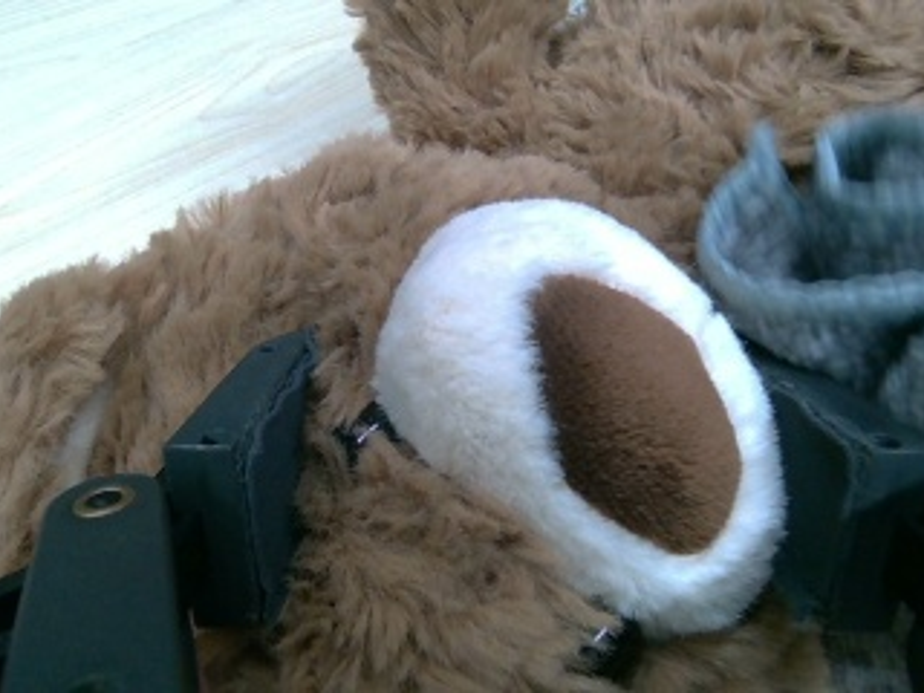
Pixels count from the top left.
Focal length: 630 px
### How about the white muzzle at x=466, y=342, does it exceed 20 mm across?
Yes.

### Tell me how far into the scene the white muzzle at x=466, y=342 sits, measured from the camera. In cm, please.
It's roughly 8.1 cm from the lens.

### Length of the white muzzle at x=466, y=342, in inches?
Roughly 2.3 in.

